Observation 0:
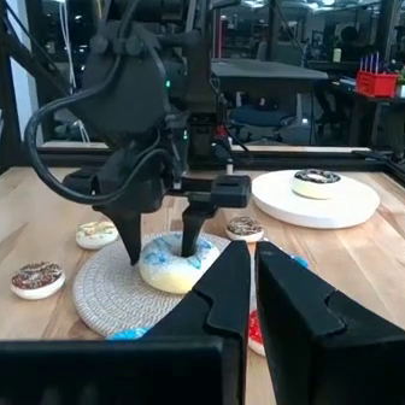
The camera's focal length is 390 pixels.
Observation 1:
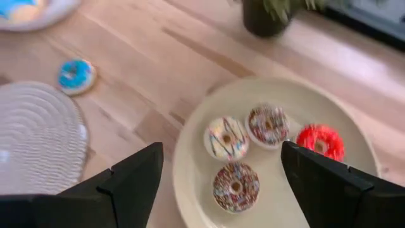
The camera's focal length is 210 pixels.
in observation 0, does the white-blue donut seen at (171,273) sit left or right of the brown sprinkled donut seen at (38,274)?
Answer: Right
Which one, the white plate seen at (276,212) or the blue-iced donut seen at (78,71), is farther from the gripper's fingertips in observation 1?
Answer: The blue-iced donut
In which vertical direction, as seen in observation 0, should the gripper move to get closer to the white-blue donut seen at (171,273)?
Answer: Down
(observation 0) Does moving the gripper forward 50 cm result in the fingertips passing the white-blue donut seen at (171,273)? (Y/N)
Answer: Y
